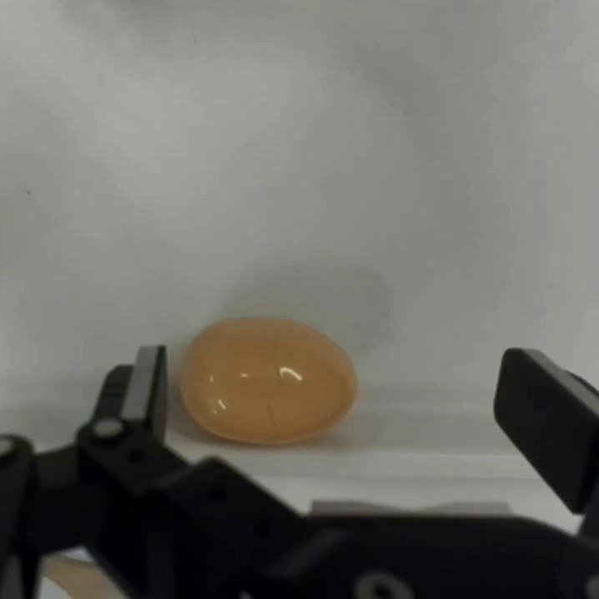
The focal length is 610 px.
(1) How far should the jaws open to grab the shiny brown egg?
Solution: 42 mm
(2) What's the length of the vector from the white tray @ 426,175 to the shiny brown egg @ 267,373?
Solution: 95 mm
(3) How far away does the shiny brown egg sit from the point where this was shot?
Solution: 197 mm
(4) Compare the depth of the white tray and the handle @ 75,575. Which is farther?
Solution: the handle
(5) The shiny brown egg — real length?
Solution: 59 mm
